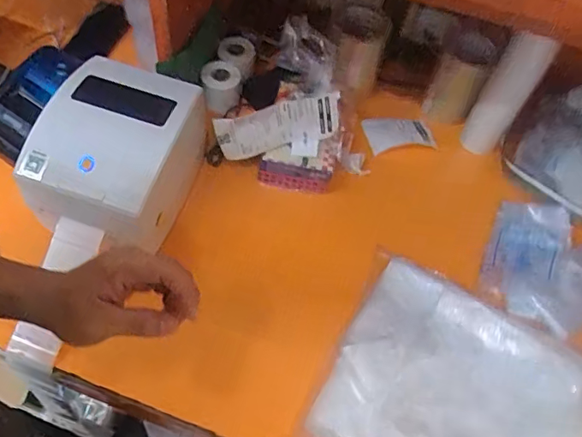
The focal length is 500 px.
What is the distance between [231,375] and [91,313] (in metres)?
0.28

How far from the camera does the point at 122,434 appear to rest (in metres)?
1.13

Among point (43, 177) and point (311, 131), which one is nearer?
point (43, 177)

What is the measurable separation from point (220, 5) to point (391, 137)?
39.0 cm

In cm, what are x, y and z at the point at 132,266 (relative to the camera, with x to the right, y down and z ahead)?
(-12.2, 3.6, 37.8)

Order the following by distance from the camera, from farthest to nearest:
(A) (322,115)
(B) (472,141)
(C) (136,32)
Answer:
(C) (136,32) → (B) (472,141) → (A) (322,115)

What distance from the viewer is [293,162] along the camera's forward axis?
0.78 metres

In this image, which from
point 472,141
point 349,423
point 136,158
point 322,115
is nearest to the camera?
point 349,423

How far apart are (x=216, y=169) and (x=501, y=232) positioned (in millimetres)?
448

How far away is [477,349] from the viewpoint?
66.7cm

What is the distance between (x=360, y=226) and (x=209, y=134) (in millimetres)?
273

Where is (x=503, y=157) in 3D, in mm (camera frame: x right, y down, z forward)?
(348, -100, 831)

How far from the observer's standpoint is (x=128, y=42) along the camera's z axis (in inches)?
41.57

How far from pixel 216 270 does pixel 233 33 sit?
45.2cm

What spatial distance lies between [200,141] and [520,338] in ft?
1.74

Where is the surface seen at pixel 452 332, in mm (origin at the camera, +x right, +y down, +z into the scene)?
(215, 152, 676)

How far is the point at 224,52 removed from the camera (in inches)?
36.55

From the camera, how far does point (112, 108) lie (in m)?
0.64

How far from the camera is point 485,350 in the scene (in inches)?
26.21

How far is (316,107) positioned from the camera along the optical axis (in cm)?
73.9

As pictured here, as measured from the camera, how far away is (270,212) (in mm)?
774

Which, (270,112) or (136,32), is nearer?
(270,112)

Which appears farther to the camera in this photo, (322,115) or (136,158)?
(322,115)
